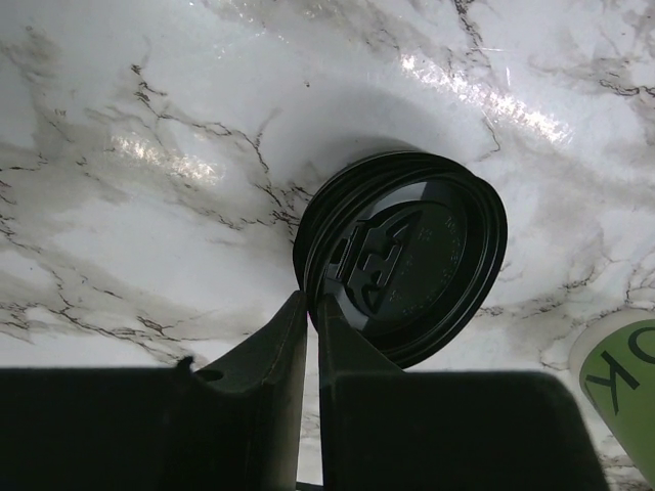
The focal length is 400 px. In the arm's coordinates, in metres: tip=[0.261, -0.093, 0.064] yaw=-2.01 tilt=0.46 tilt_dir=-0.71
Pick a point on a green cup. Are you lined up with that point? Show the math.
Green cup: at (612, 355)
Spot straight below the gripper: (310, 288)
Gap right in the picture ≈ 0.167 m
Gap up in the picture ≈ -0.066 m
Picture right, in the arm's axes = (cos(yaw), sin(yaw)) = (cos(-2.01), sin(-2.01)) = (-0.425, -0.905)
Picture up, in the arm's axes = (-sin(yaw), cos(yaw)) = (0.905, -0.425)
Move = gap right × picture right + gap up × picture up = 0.167 × (-0.425, -0.905) + (-0.066) × (0.905, -0.425) = (-0.131, -0.123) m
New position = tip + move = (0.261, -0.093) + (-0.131, -0.123) = (0.130, -0.216) m
Distance to move = √((-0.131)² + (-0.123)²) = 0.180 m
Lined up (within 0.02 m)? 0.180 ≥ 0.02, so no
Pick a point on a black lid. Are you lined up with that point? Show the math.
Black lid: at (401, 237)
Spot straight below the gripper: (310, 288)
Gap right in the picture ≈ 0.039 m
Gap up in the picture ≈ 0.013 m
Picture right, in the arm's axes = (cos(yaw), sin(yaw)) = (cos(-2.01), sin(-2.01)) = (-0.425, -0.905)
Picture up, in the arm's axes = (-sin(yaw), cos(yaw)) = (0.905, -0.425)
Move = gap right × picture right + gap up × picture up = 0.039 × (-0.425, -0.905) + 0.013 × (0.905, -0.425) = (-0.005, -0.041) m
New position = tip + move = (0.261, -0.093) + (-0.005, -0.041) = (0.256, -0.134) m
Distance to move = √((-0.005)² + (-0.041)²) = 0.041 m
Lined up (within 0.02 m)? 0.041 ≥ 0.02, so no
